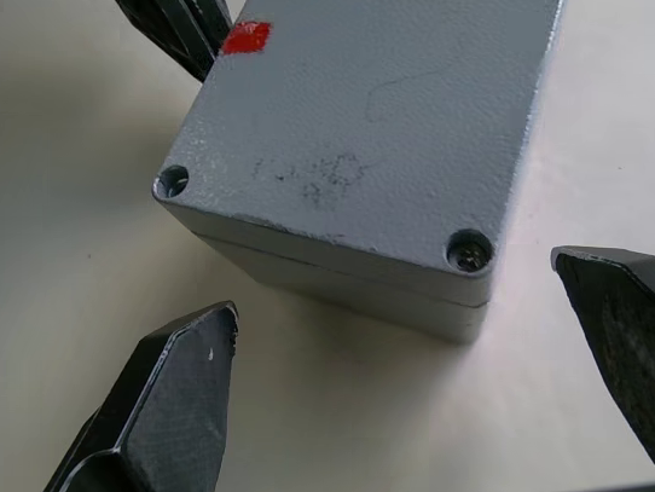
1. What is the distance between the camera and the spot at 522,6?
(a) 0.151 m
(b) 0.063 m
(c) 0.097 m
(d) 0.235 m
c
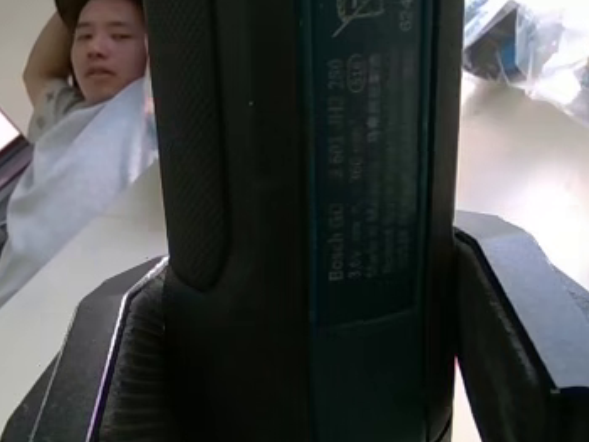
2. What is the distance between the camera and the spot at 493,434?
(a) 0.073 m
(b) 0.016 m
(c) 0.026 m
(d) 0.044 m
a
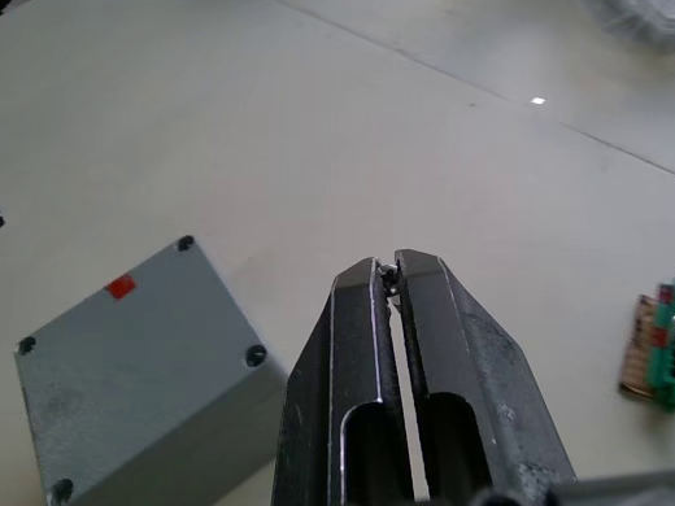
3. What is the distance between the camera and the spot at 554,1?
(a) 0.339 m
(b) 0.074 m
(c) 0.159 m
a
